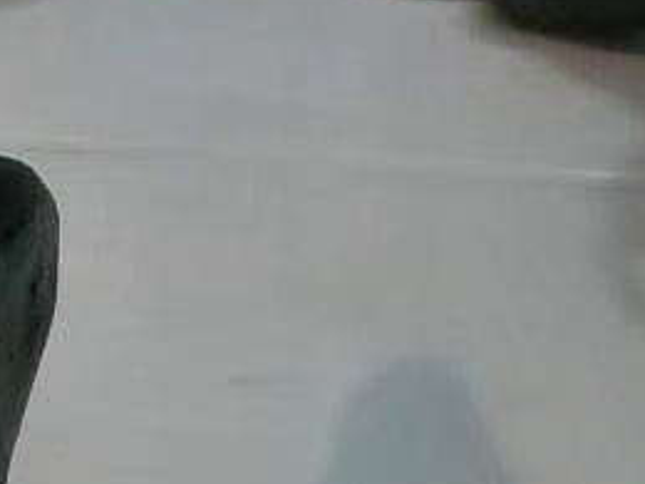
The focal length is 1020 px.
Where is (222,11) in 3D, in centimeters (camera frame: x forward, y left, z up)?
(24.3, 2.5, 5.6)

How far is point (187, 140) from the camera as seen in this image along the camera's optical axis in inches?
8.09

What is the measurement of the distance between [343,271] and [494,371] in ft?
0.11

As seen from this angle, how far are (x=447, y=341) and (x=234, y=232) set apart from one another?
0.05m

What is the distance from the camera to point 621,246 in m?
0.17

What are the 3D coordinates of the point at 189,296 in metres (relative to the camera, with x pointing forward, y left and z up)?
(0.172, 0.023, -0.009)

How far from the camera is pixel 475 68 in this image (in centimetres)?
21.6

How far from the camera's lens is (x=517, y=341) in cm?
15.9

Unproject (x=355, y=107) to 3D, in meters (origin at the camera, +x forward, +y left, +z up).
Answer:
(0.209, -0.007, 0.028)

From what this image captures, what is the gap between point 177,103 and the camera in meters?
0.22

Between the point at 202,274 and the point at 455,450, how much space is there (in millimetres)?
55

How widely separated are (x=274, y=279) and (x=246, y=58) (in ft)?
0.23

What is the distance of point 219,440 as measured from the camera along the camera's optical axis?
150mm

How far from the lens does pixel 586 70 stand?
0.693 feet

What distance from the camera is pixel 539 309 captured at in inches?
6.42

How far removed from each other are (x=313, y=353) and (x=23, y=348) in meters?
0.07

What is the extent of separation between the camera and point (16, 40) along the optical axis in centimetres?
24.2

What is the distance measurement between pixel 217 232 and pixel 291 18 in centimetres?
7.5
